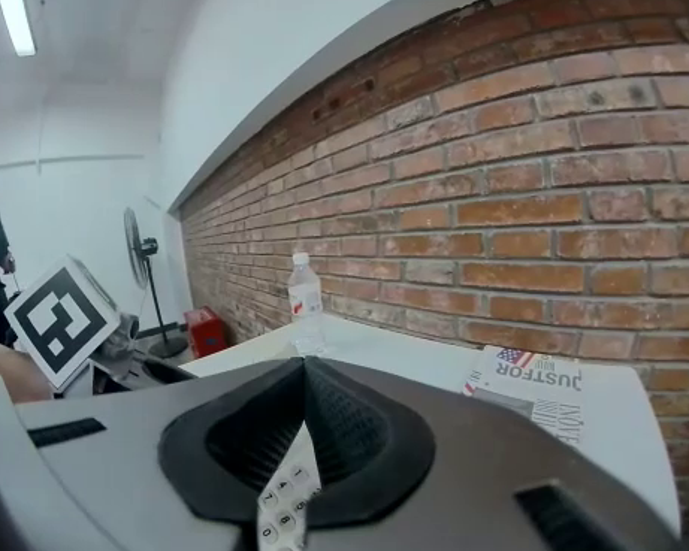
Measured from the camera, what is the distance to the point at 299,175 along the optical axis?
68.6 centimetres

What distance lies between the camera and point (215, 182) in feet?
3.82

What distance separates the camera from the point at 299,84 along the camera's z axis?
47.6cm

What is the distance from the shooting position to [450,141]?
0.39 meters

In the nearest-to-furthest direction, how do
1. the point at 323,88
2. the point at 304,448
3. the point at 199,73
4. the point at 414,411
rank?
1. the point at 414,411
2. the point at 304,448
3. the point at 323,88
4. the point at 199,73

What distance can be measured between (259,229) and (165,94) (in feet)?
7.92

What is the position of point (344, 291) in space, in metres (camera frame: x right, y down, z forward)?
(0.001, 0.048, 0.667)

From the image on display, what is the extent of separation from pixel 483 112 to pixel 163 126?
110.69 inches

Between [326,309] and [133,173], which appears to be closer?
[326,309]

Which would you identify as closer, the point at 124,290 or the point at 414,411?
the point at 414,411

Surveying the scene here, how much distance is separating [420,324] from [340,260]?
0.28 metres

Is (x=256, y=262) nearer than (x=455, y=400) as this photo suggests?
No

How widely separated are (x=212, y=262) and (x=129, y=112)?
2.30m

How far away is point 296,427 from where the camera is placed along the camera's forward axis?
102 mm

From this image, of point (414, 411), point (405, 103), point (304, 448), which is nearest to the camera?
point (414, 411)

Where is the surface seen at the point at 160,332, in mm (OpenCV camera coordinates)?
(-2110, 737, 2109)

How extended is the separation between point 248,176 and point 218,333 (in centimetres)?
98.3

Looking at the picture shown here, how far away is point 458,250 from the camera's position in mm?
445

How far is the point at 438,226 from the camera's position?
1.503ft

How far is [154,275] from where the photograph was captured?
6.538ft

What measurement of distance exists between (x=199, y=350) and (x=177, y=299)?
4.694ft

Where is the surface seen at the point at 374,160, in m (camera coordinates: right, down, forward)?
(0.080, -0.277, 0.511)

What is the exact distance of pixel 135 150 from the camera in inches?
63.83
